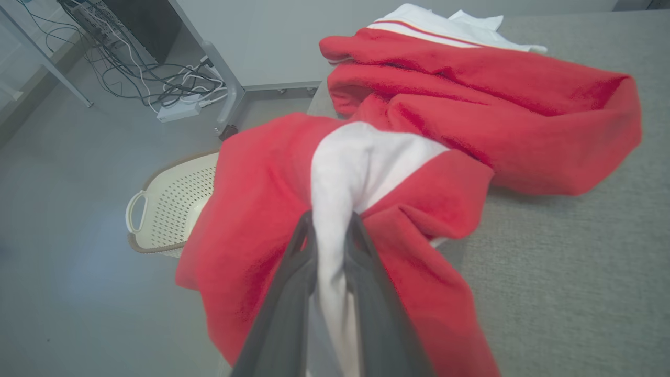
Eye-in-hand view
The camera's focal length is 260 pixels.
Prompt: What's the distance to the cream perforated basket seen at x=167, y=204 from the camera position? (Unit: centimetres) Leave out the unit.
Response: 65.0

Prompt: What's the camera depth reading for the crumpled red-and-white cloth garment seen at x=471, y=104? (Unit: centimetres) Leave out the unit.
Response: 15.7

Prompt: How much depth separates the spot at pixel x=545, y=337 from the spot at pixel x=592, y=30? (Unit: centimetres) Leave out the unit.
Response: 10.1

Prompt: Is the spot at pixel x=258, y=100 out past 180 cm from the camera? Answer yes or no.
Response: No.

